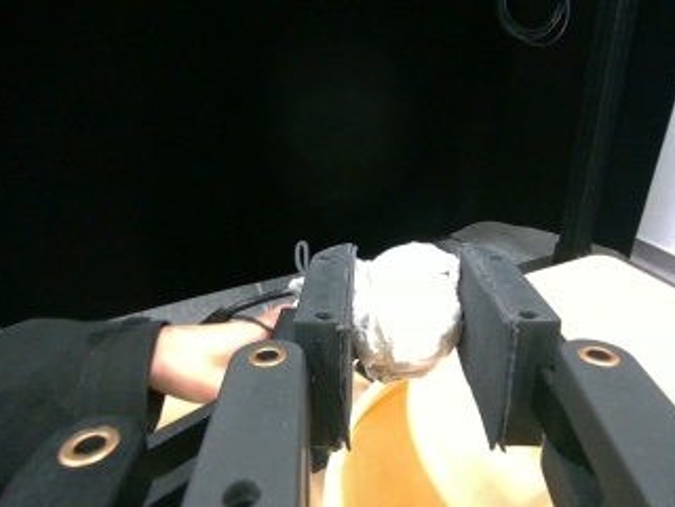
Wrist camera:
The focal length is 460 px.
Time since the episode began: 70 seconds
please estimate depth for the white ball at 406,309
0.10 meters
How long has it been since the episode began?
It has been 70 seconds since the episode began.
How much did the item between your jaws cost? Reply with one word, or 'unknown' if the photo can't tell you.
Unknown
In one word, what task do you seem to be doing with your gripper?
Grasping
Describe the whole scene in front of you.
My two dark gripper jaws are on either side of a crumpled, shiny silver-white ball, with a yellow-orange curved object below it. A person's hand and dark sleeve are on the left, and a pale surface is on the right. The background is mostly black.
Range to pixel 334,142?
1.35 meters
